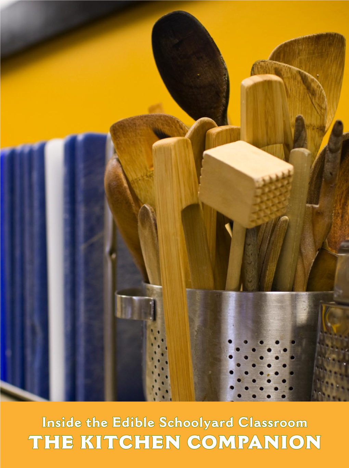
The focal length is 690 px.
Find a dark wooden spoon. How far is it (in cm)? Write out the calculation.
Location: (191, 66)
Opposite edges: (167, 15), (219, 125)
Apparent size = sqrt((219 - 167)**2 + (125 - 15)**2) = 122 px
Actual size ~ 10.9 cm
Depth = focal length * actual size / apparent size = 690 * 10.9 / 122 = 61.6 cm
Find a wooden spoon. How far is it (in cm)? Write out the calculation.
Location: (320, 210)
Opposite edges: (299, 290), (339, 120)
Apparent size = sqrt((339 - 299)**2 + (290 - 120)**2) = 175 px
Actual size ~ 14.0 cm
Depth = focal length * actual size / apparent size = 690 * 14.0 / 175 = 55.2 cm
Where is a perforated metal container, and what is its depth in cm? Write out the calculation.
Location: (233, 342)
Opposite edges: (118, 316), (313, 352)
Apparent size = sqrt((313 - 118)**2 + (352 - 316)**2) = 198 px
Actual size ~ 15.8 cm
Depth = focal length * actual size / apparent size = 690 * 15.8 / 198 = 55.1 cm
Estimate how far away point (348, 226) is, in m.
0.587
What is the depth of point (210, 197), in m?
0.487
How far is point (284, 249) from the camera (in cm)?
55.7
